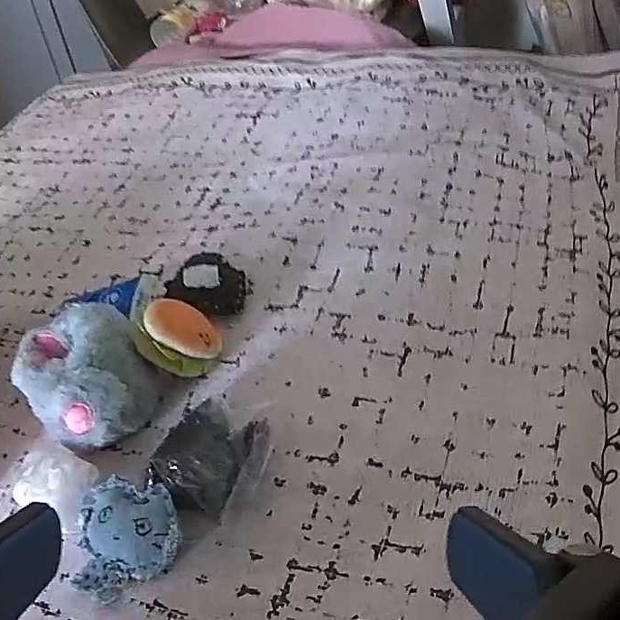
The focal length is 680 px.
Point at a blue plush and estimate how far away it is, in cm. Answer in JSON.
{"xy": [81, 375], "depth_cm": 37.1}
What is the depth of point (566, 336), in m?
0.39
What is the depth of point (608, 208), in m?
0.47
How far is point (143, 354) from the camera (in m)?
0.40
